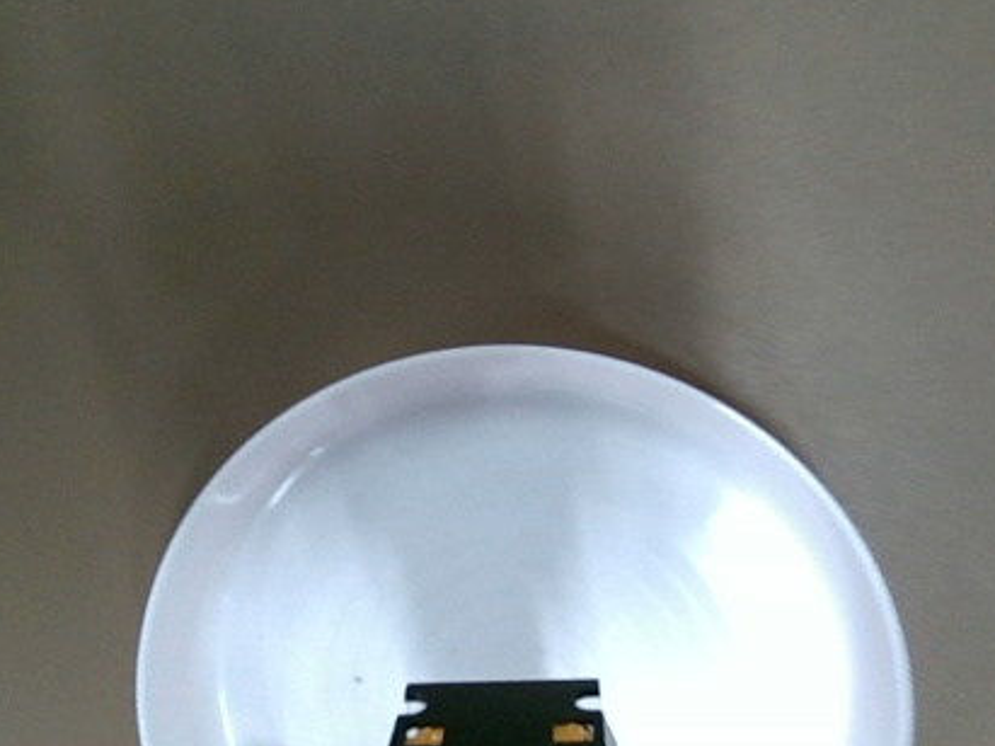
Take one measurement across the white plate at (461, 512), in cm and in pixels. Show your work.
Real size ≈ 17.8 cm
Edges: (149, 607), (903, 648)
Size in the image = sqrt((903 - 149)^2 + (648 - 607)^2) = 755 px
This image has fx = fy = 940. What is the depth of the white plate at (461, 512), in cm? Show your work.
Distance = focal length * real size / size in the image = 940 * 17.8 / 755 = 22.2 cm
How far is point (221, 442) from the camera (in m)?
0.229
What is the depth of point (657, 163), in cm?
21.0
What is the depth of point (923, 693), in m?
0.235
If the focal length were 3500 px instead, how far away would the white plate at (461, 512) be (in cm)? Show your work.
Distance = focal length * real size / size in the image = 3500 * 17.8 / 755 = 82.5 cm
